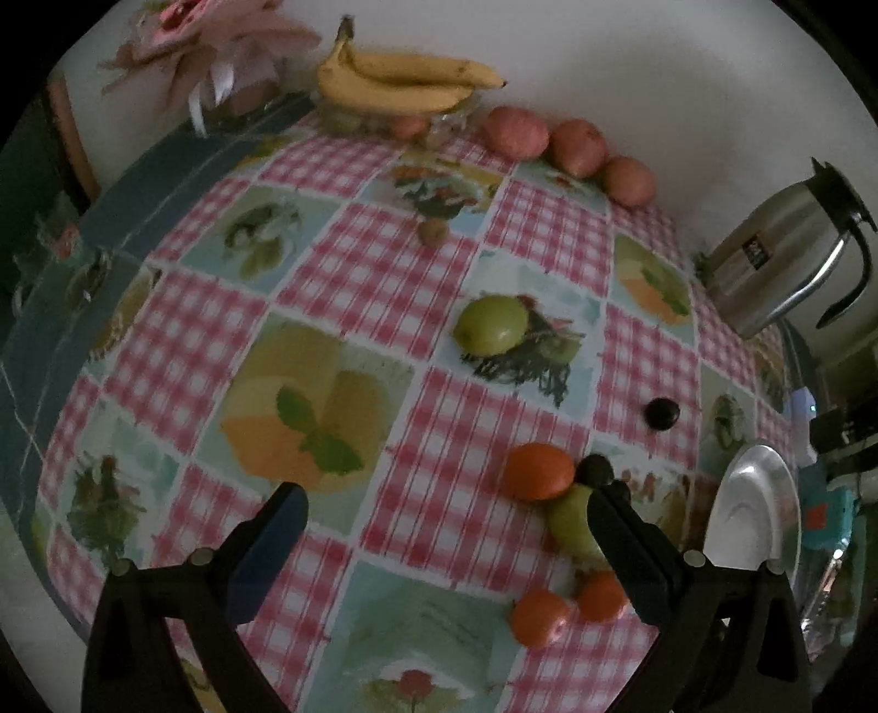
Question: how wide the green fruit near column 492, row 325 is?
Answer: 5.0cm

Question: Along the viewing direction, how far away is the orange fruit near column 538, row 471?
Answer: 17.4cm

